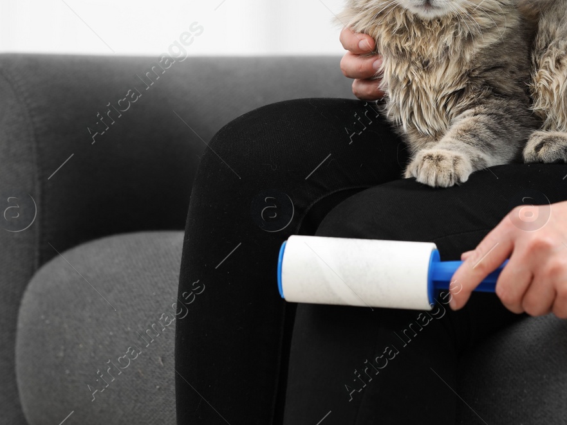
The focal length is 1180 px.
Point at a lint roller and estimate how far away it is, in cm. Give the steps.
Position in the image: (365, 272)
Edge pixels: (277, 268), (497, 278)
Size in the image = √((497 − 277)² + (278 − 268)²) = 220 px
True size ≈ 16.5 cm
Distance = focal length × true size / size in the image = 1180 × 16.5 / 220 = 88.5 cm
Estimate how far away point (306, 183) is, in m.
1.038
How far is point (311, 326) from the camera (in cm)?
91.9
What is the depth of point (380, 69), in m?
1.261
